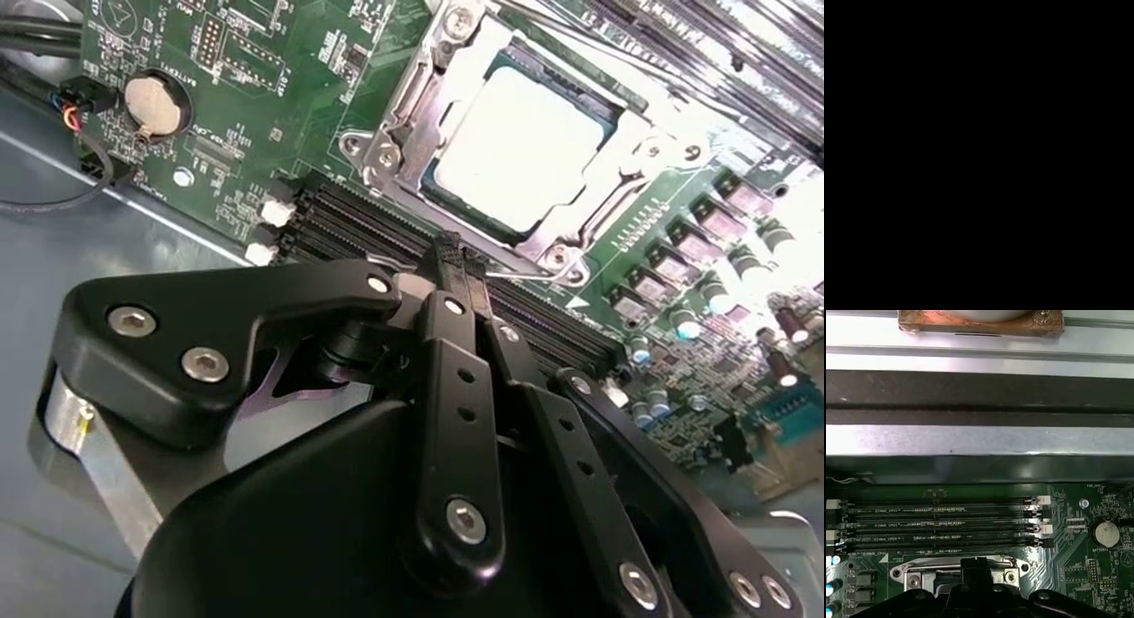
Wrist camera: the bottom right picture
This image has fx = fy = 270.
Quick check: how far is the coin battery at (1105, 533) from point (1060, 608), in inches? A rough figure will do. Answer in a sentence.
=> distance from the coin battery at (1105, 533) to point (1060, 608) is roughly 5 in
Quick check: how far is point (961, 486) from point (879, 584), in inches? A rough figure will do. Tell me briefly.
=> distance from point (961, 486) to point (879, 584) is roughly 4 in
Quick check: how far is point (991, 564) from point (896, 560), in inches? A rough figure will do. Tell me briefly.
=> distance from point (991, 564) to point (896, 560) is roughly 3 in
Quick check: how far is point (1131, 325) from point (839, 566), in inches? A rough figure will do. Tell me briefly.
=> distance from point (1131, 325) to point (839, 566) is roughly 14 in
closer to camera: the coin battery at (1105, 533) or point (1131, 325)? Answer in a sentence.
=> Of the coin battery at (1105, 533) and point (1131, 325), the shallower in depth is the coin battery at (1105, 533).
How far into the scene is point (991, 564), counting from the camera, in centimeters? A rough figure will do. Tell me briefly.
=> The z-distance from the camera to point (991, 564) is 19 cm.
